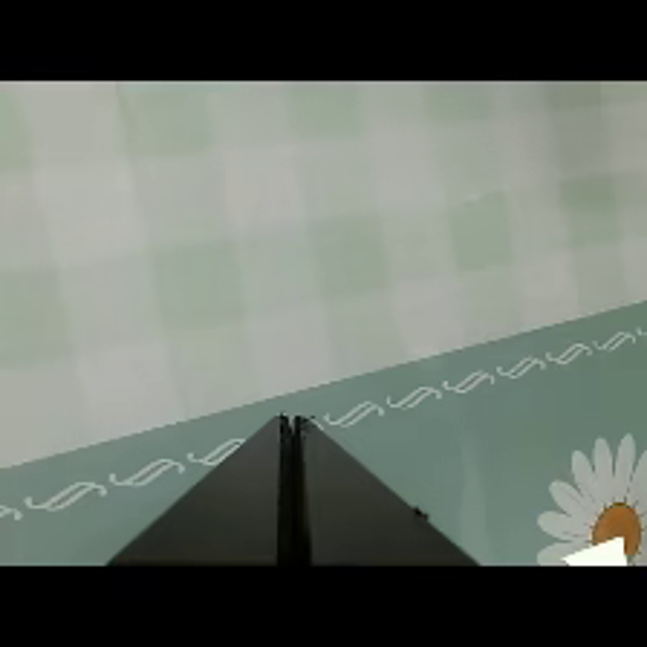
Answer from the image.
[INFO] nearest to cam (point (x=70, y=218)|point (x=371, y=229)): point (x=70, y=218)
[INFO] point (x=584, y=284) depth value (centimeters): 40.3
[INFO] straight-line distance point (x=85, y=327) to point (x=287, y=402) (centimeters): 10.0
